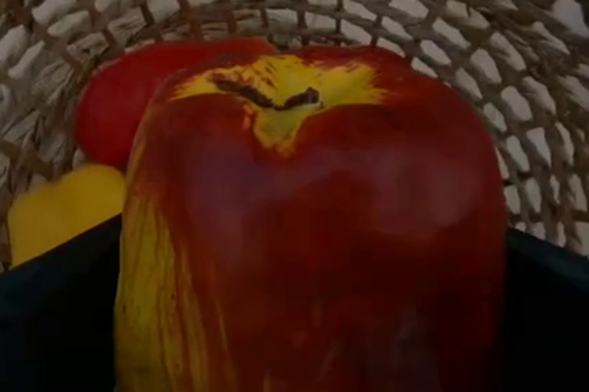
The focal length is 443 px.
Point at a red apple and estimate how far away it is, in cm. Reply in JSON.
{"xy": [312, 222], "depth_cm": 6.3}
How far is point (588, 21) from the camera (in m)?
0.141
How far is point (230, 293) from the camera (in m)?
0.063
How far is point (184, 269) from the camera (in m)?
0.066
